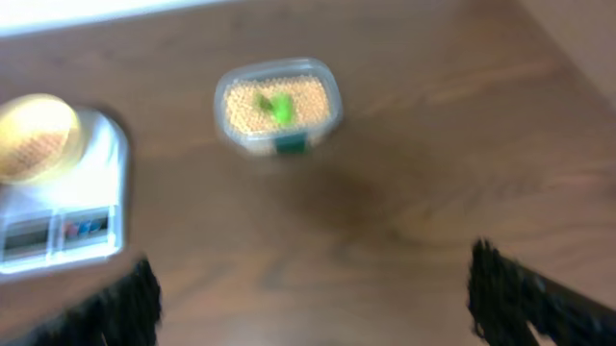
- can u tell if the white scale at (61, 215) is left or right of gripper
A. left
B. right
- A
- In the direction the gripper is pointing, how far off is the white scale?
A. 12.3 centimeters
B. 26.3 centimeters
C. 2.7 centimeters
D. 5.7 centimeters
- B
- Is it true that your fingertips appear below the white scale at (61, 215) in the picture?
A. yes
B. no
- A
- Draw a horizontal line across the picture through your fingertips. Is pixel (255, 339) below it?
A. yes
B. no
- A
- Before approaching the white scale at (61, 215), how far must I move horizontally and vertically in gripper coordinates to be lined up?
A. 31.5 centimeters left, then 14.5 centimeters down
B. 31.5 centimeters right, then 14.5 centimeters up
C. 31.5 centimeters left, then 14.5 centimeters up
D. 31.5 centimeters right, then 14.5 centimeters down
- A
